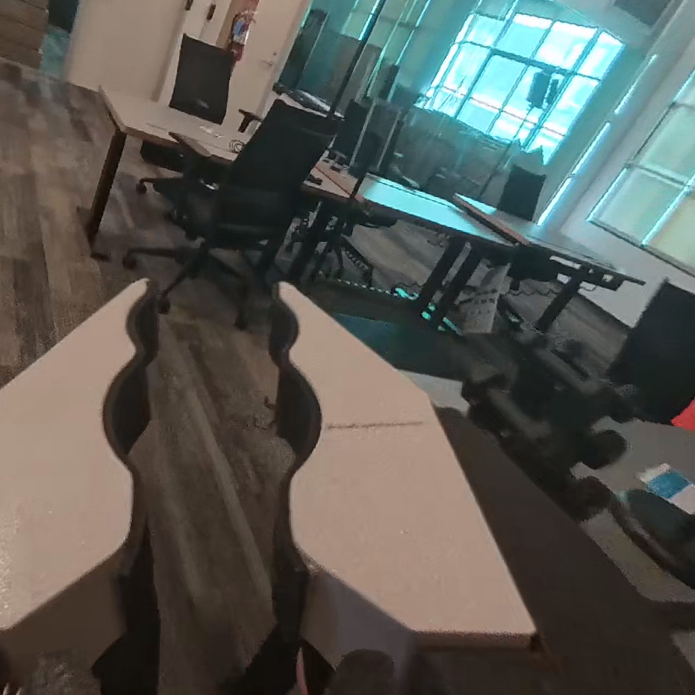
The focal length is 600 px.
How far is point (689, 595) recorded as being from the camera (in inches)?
45.70

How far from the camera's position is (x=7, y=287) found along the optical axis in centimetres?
210.5

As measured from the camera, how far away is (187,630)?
134.8 cm

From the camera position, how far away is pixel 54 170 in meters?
3.397

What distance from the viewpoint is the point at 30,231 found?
2578mm

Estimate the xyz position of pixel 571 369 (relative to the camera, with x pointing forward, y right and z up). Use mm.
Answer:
(916, 287, -28)

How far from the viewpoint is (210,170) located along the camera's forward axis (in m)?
2.652

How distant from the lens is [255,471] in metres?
1.965

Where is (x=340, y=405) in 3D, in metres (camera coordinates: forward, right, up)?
(0.097, -0.003, -0.009)

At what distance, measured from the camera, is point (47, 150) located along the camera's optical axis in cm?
364.4

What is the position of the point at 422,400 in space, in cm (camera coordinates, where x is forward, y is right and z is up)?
(10.2, 1.0, -0.8)

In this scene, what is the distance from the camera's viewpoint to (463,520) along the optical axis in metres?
0.081
